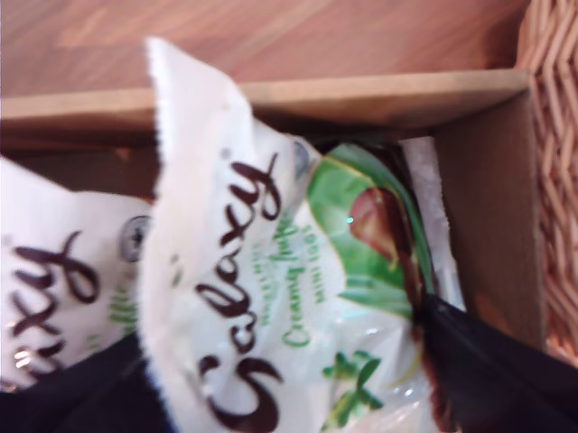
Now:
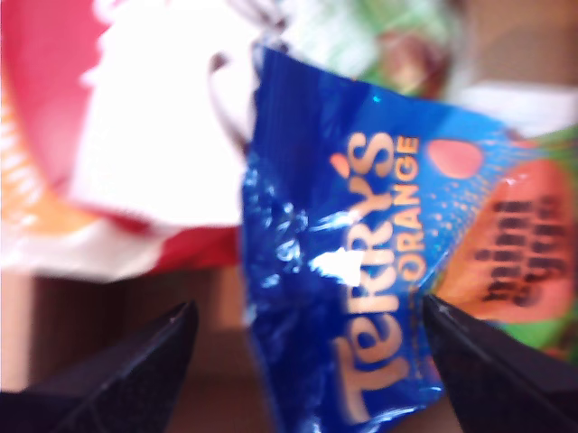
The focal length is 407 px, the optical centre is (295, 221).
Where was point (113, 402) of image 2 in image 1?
on the gripper
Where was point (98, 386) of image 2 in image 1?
on the gripper
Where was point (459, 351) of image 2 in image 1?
on the gripper
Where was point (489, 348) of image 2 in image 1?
on the gripper
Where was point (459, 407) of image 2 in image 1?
on the gripper
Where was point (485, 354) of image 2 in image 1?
on the gripper
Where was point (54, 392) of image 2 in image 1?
on the gripper
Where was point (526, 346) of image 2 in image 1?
on the gripper
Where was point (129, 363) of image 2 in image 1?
on the gripper
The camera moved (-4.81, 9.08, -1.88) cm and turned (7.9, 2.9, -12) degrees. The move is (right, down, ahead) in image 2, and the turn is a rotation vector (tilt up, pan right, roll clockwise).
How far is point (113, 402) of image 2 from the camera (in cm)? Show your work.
In image 1: it moves with the camera, so can't triangulate
Estimated depth: about 8.6 cm
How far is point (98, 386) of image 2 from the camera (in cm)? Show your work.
In image 1: it moves with the camera, so can't triangulate
Estimated depth: about 8.2 cm
